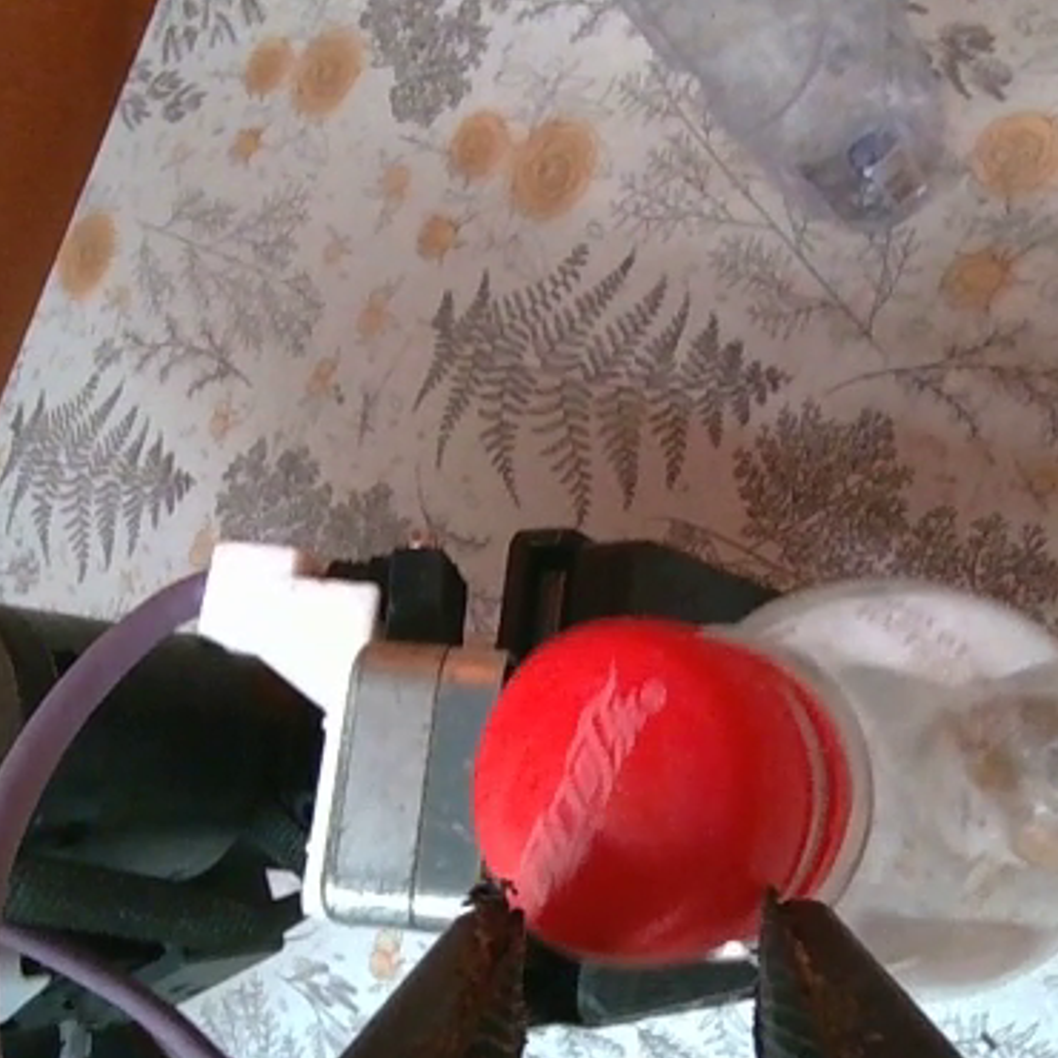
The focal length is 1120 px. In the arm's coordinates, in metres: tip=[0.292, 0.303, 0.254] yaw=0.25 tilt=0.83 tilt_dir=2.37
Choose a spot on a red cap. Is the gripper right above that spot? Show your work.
Red cap: pixel (656, 790)
Spot straight below the gripper: (639, 957)
Gap right in the picture ≈ 0.002 m
Gap up in the picture ≈ 0.014 m
Picture right, in the arm's axes = (cos(yaw), sin(yaw)) = (cos(0.25), sin(0.25)) = (0.969, 0.247)
Picture up, in the arm's axes = (-sin(yaw), cos(yaw)) = (-0.247, 0.969)
Move = gap right × picture right + gap up × picture up = 0.002 × (0.969, 0.247) + 0.014 × (-0.247, 0.969) = (-0.002, 0.014) m
Target = tip + move = (0.292, 0.303) + (-0.002, 0.014) = (0.290, 0.317) m
Distance to move = √((-0.002)² + 0.014²) = 0.014 m
Lined up (within 0.02 m)? 0.014 < 0.02, so yes
